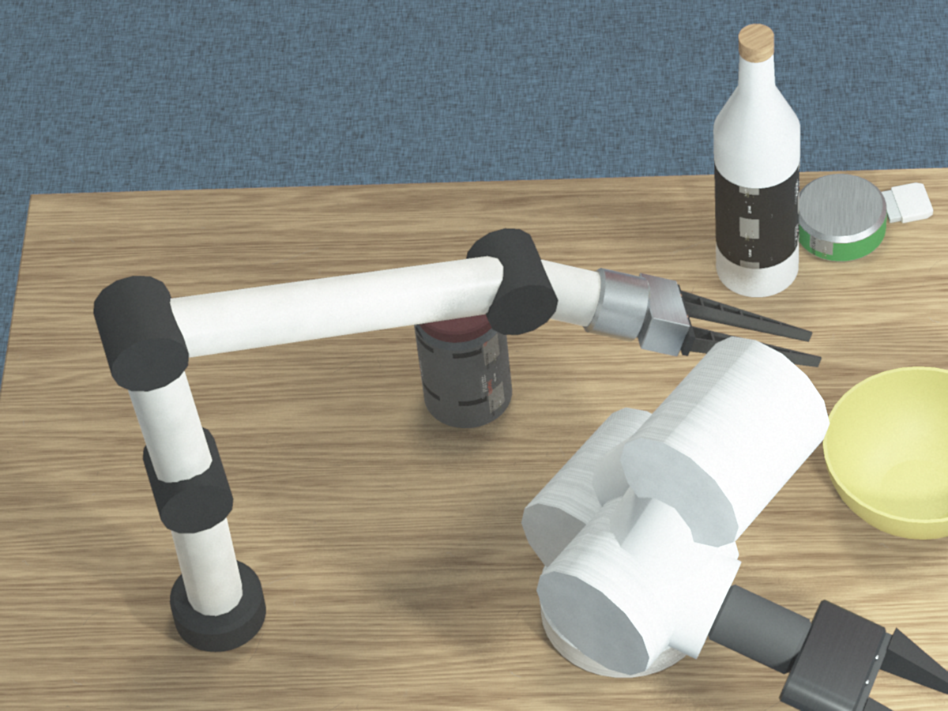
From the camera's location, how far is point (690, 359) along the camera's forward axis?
9.333ft

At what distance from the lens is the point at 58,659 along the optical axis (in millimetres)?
2690

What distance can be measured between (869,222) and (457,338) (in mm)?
429

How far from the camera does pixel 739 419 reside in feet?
7.664

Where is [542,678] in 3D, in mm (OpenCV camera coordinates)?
(57, 271, 2642)

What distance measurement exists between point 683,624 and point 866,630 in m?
0.154

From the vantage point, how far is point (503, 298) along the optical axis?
2.565 meters

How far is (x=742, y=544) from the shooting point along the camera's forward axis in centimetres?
271.3

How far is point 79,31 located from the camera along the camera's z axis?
4.074 meters

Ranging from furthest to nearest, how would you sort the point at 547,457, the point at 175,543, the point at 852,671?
the point at 547,457, the point at 175,543, the point at 852,671

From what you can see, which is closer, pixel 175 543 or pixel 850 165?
pixel 175 543

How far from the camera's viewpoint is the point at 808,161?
12.596 feet

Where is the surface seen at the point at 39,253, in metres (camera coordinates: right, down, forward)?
(-0.412, -0.097, 2.983)

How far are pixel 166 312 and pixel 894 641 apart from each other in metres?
0.628

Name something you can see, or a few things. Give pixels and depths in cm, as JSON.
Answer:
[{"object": "plug", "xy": [908, 203], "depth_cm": 293.1}, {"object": "bottle", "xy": [757, 176], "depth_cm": 275.7}]

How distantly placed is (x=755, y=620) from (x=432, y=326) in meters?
0.441

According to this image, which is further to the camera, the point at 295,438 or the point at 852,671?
the point at 295,438

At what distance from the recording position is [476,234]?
9.705ft
